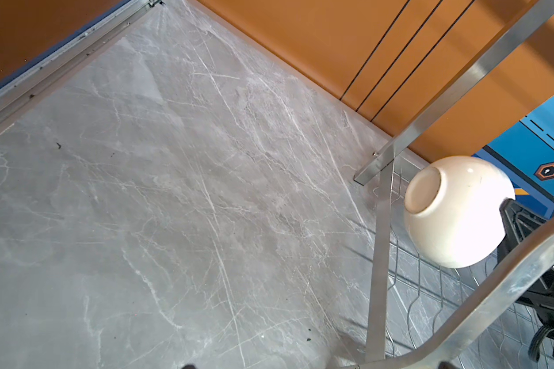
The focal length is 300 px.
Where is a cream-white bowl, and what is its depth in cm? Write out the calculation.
Position in the image: (457, 192)
Edge pixels: (441, 265), (470, 157)
Size in pixels = √((470 - 441)² + (265 - 157)²) = 112 px
Actual size ≈ 10.8 cm
Depth = focal length · actual size / size in pixels = 300 · 10.8 / 112 = 28.9 cm
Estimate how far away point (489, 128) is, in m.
0.541
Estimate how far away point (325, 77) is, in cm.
53.5
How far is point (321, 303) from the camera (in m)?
0.336
